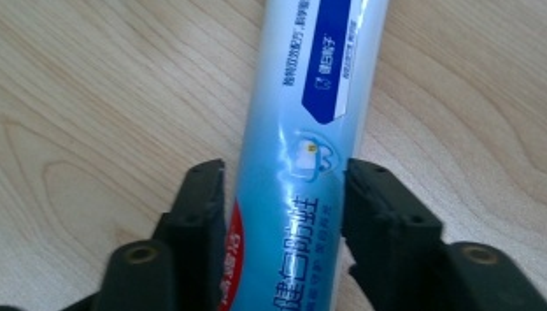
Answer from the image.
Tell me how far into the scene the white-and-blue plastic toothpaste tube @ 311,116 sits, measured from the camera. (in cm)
12.2
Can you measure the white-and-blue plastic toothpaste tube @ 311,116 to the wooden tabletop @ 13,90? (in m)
0.131
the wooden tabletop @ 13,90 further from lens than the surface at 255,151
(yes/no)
yes
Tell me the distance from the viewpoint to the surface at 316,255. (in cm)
9.5
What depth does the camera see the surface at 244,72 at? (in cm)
16.0
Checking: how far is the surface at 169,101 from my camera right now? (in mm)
157
